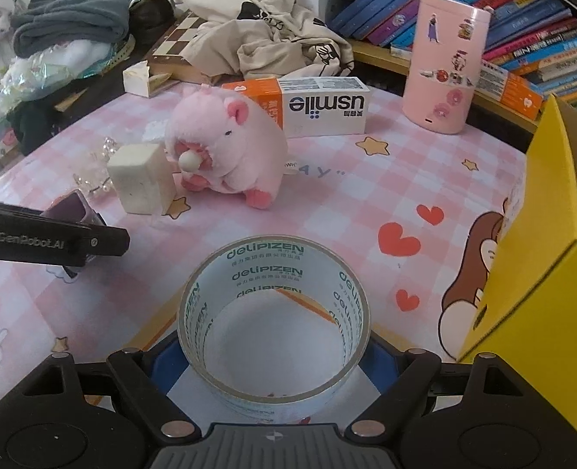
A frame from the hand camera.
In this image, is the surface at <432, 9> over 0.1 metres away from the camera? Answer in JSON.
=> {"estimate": true}
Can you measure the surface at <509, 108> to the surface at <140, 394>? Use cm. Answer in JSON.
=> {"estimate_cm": 48.7}
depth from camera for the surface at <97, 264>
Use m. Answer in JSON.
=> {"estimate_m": 0.219}
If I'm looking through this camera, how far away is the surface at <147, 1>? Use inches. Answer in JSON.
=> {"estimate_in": 16.4}
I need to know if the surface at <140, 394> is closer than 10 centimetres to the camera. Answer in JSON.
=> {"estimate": true}
